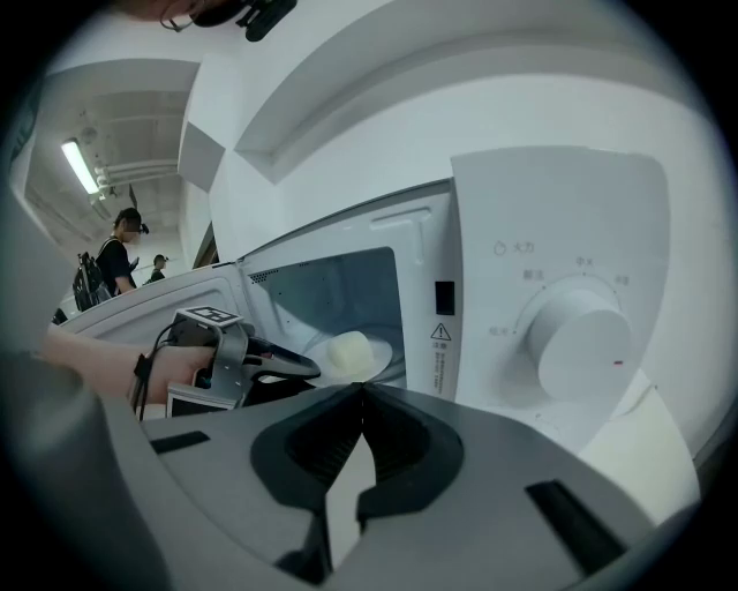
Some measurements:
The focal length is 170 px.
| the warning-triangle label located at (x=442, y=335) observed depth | 10.7 cm |
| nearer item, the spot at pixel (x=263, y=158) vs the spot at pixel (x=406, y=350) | The spot at pixel (x=406, y=350) |
